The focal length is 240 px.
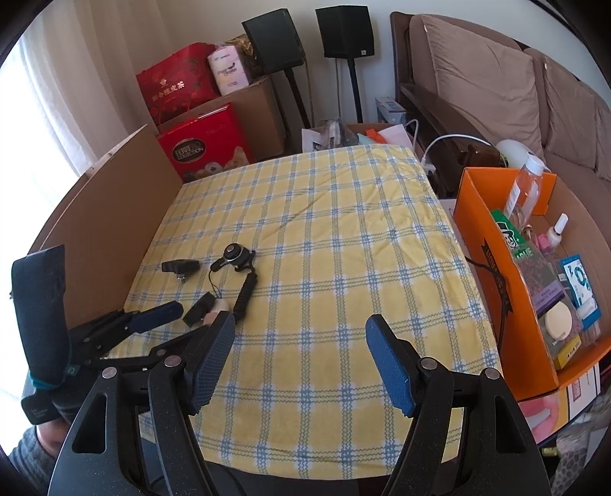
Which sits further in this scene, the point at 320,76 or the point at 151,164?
the point at 320,76

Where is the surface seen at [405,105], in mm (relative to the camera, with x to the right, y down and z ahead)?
(407, -566, 699)

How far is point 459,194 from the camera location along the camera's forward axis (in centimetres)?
27.8

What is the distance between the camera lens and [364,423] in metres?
0.124

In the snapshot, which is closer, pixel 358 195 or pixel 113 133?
pixel 358 195

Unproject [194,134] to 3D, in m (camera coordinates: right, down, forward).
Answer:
(-0.300, -0.340, 0.565)

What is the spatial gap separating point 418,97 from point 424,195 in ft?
1.857

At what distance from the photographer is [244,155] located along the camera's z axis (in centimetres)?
64.4

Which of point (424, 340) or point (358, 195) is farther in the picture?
point (358, 195)

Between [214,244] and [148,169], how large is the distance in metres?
0.191

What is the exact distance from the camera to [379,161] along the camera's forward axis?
30.4 centimetres

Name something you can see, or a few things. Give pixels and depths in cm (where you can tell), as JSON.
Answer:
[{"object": "orange box", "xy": [492, 275], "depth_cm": 20.3}, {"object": "sofa", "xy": [496, 84]}, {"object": "cardboard panel", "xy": [102, 213], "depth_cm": 22.0}]

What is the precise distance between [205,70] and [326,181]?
1.931ft

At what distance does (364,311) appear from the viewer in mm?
181

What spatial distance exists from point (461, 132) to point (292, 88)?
610 mm

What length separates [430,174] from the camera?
433 millimetres

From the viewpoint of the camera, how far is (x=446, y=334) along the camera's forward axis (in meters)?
0.148

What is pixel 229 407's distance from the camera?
0.149m
